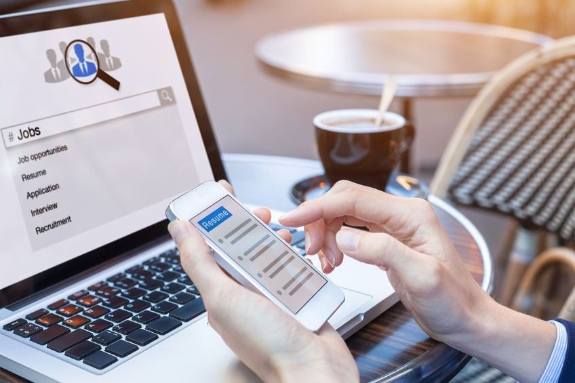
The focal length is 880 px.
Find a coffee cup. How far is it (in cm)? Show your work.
Location: (361, 144)
Edge pixels: (316, 142), (407, 147)
Size in pixels = sqrt((407 - 316)^2 + (147 - 142)^2) = 91 px
Actual size: about 8.4 cm
Depth = focal length * actual size / size in pixels = 880 * 8.4 / 91 = 81.2 cm
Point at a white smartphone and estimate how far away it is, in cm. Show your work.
Location: (258, 254)
Edge pixels: (183, 194), (331, 315)
Size in pixels = sqrt((331 - 183)^2 + (315 - 194)^2) = 191 px
Actual size: about 13.1 cm
Depth = focal length * actual size / size in pixels = 880 * 13.1 / 191 = 60.4 cm
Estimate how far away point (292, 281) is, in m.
0.608
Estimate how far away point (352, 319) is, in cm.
62.9
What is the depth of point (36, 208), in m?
0.668
